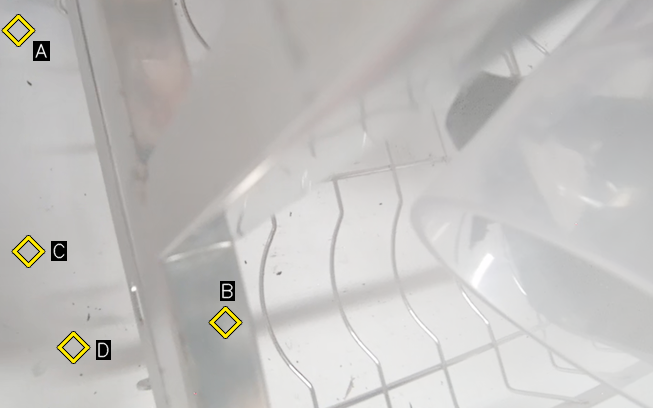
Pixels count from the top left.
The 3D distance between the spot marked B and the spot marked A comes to 21.4 centimetres.
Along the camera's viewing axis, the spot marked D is 17.8 centimetres out.
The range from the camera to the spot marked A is 20.7 centimetres.
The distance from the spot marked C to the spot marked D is 4.3 centimetres.
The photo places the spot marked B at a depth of 6.2 centimetres.
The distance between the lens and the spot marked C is 17.9 centimetres.
